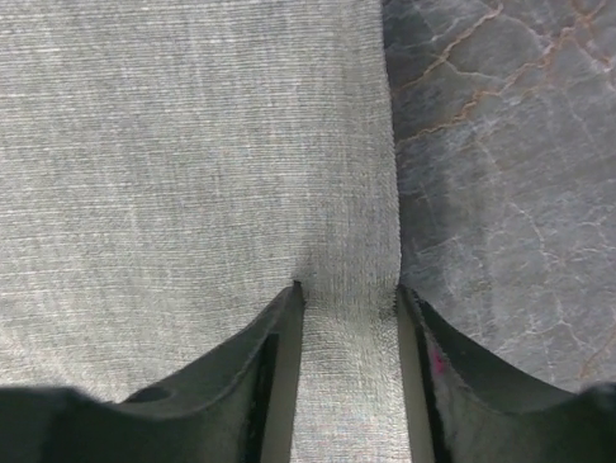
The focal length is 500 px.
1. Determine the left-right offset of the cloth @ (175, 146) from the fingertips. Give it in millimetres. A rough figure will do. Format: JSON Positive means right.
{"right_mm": -48}
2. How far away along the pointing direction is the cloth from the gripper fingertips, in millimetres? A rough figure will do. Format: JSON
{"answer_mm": 26}
